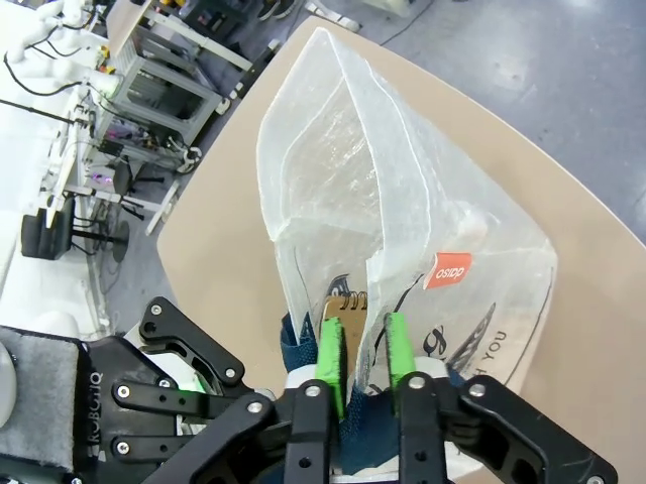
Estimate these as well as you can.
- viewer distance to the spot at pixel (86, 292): 316.6 cm
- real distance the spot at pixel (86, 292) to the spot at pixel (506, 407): 396.3 cm
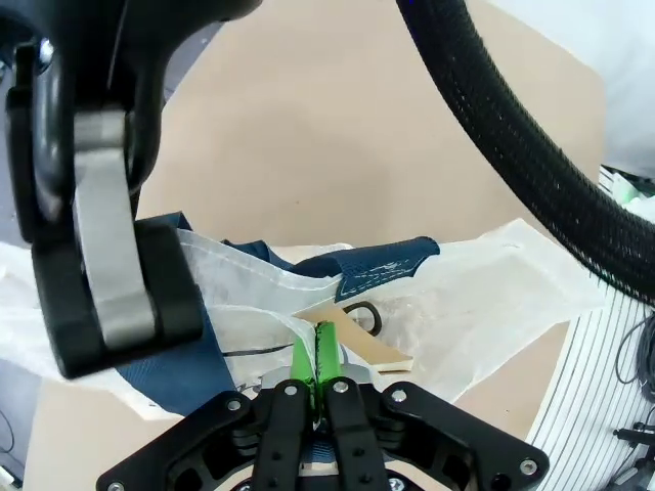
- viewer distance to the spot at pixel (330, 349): 13.1 cm
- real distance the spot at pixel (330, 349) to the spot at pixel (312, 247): 27.6 cm
